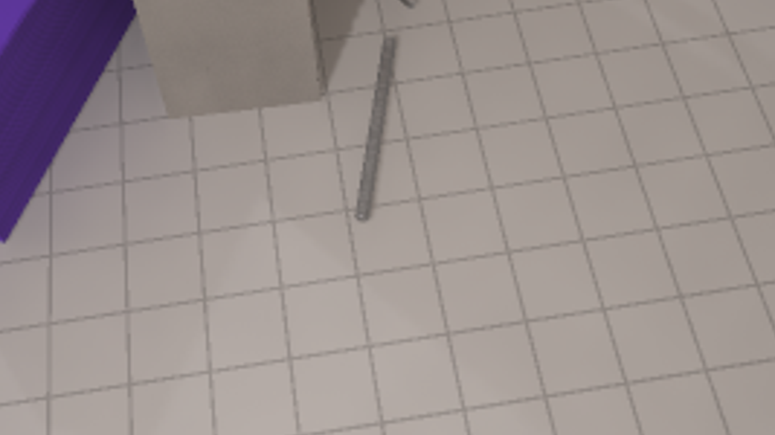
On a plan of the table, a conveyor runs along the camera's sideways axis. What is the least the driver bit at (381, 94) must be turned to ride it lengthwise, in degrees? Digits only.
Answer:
83
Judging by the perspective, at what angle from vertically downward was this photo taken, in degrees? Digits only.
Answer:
30
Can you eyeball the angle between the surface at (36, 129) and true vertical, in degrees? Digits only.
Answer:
0
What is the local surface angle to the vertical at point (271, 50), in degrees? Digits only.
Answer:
18
